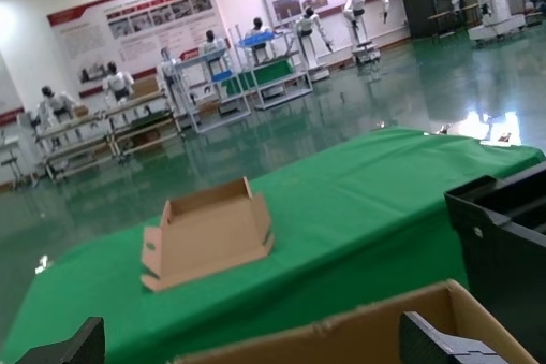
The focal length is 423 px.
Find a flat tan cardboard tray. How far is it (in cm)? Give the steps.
Location: (208, 239)
Opposite edges: (142, 252), (268, 212)
Size in the image = √((268 − 142)² + (252 − 212)²) = 132 px
True size ≈ 29.5 cm
Depth = focal length × true size / size in the image = 423 × 29.5 / 132 = 94.5 cm
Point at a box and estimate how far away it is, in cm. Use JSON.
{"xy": [326, 362], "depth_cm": 35.1}
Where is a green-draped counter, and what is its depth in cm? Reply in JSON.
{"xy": [369, 190], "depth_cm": 98.7}
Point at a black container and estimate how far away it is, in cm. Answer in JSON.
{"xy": [525, 233], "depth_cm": 38.0}
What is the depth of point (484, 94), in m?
4.386
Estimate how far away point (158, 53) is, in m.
8.290
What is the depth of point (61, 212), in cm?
507.4
